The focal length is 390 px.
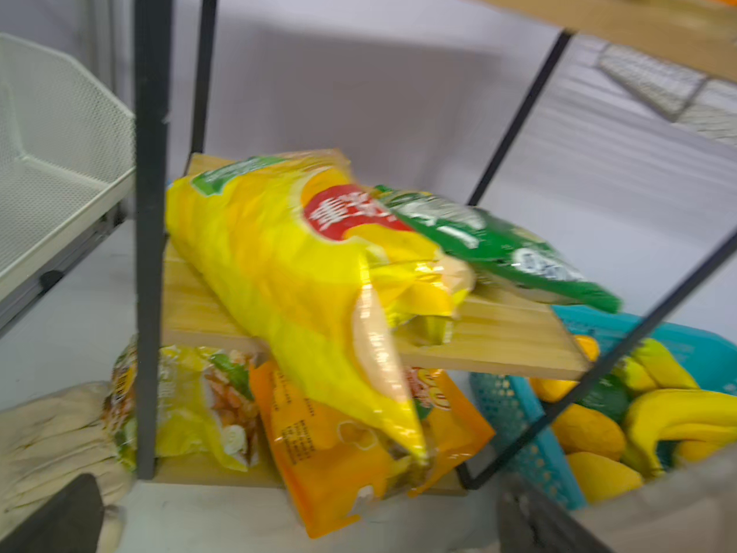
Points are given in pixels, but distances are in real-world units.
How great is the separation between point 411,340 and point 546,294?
0.077 metres

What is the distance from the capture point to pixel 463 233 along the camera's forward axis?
23.1cm

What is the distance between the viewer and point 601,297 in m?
0.225

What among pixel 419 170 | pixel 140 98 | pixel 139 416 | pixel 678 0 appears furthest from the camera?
pixel 419 170

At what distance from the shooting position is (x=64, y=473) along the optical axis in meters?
0.261

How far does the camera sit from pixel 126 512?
0.882 ft

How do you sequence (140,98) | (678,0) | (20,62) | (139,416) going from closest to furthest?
(140,98) < (678,0) < (139,416) < (20,62)

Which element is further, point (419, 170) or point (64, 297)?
point (419, 170)

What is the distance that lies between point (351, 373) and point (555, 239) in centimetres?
45.4

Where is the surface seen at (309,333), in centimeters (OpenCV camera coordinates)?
(-2.6, 2.3, 16.6)

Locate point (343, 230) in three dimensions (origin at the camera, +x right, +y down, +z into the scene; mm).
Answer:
(-12, -18, 163)

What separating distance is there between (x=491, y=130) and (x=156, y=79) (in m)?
0.412

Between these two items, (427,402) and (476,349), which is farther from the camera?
(427,402)

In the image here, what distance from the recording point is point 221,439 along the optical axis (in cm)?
27.8

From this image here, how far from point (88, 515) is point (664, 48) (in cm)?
22.5

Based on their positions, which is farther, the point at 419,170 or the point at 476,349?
the point at 419,170

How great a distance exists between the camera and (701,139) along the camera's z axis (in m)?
0.469

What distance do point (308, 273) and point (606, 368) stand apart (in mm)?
221

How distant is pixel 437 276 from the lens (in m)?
0.194

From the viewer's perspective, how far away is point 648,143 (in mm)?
472

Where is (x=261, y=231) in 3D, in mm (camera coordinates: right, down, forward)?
(-51, -20, 180)

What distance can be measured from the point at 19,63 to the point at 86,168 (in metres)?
0.083

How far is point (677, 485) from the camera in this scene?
19.5 centimetres
